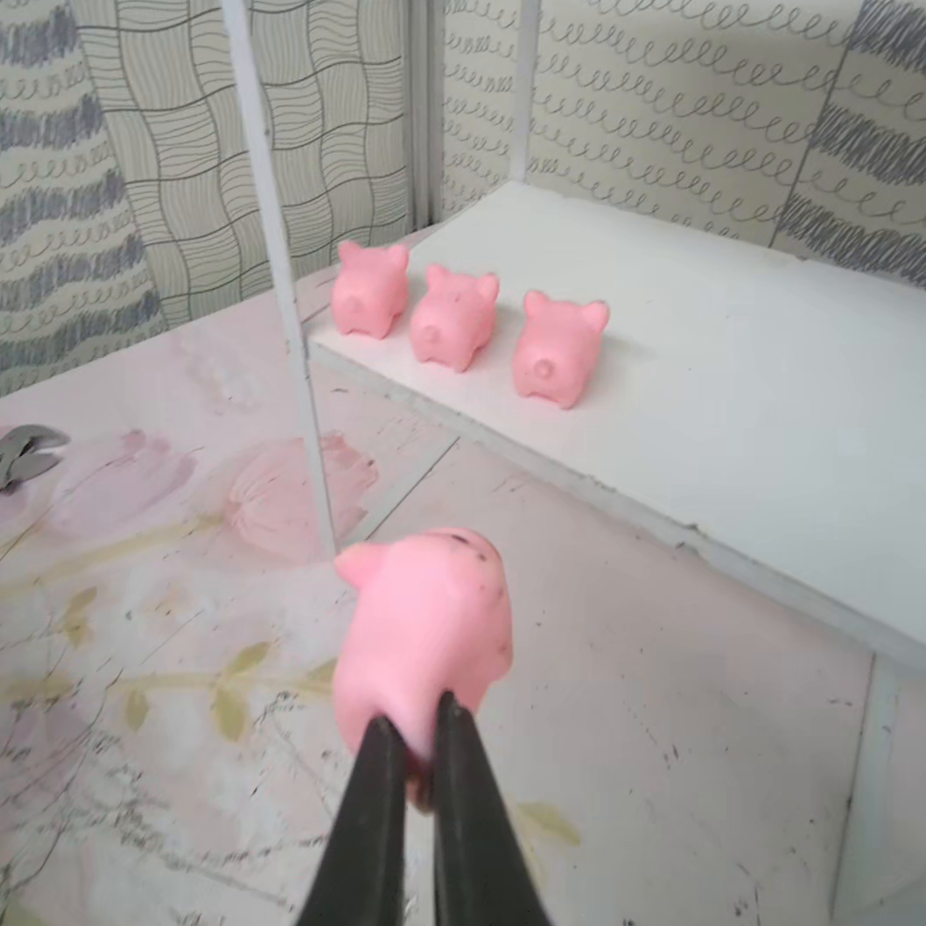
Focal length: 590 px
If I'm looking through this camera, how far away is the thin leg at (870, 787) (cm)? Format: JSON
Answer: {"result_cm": 27.7}
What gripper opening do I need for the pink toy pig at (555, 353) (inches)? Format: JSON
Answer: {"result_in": 1.1}
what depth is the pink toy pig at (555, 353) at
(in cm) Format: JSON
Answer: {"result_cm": 20.9}
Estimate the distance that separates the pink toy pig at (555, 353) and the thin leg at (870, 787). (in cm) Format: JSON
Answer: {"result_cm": 25.8}
